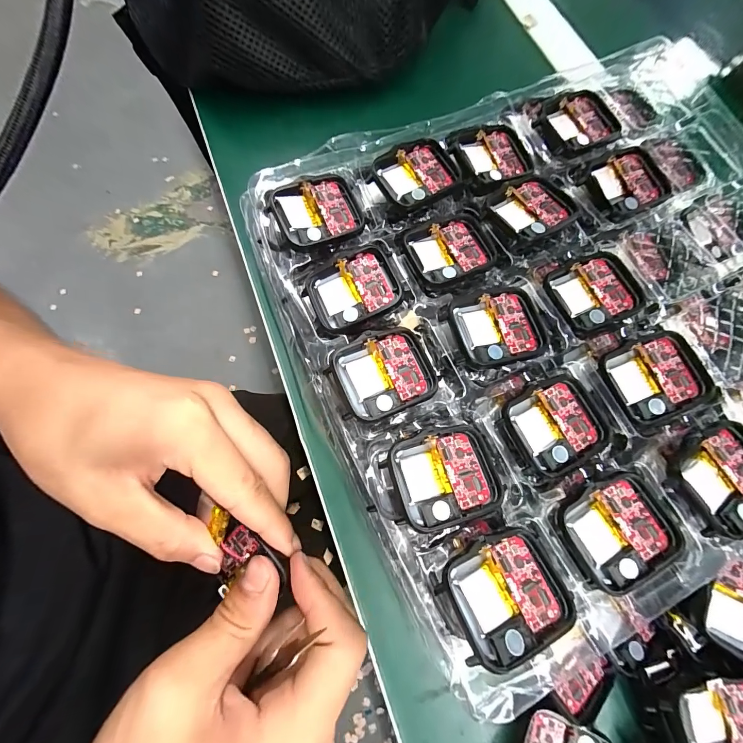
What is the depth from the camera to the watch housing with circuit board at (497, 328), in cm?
16.5
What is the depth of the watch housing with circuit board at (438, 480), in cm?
14.5
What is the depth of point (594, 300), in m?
0.175
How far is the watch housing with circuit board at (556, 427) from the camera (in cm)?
15.6
